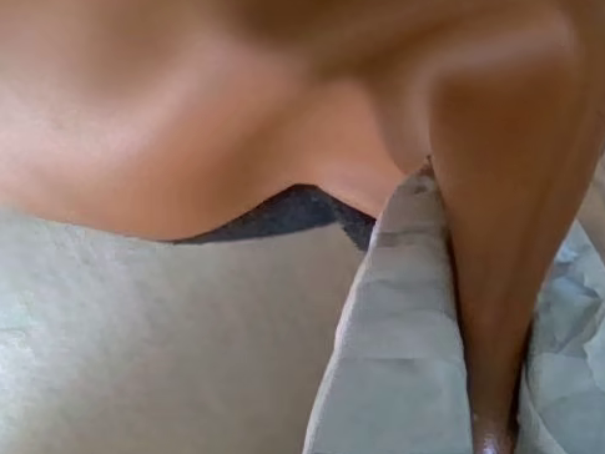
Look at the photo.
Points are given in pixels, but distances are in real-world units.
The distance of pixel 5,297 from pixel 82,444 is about 12.9 centimeters.
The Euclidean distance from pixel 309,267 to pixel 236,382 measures 11.2 centimeters.
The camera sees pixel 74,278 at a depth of 55.2 centimeters.
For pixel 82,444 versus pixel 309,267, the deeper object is pixel 82,444.
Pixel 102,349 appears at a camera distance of 56.9 centimeters.
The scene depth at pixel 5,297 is 59.5 centimeters.
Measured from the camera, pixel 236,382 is 52.1 centimeters away.
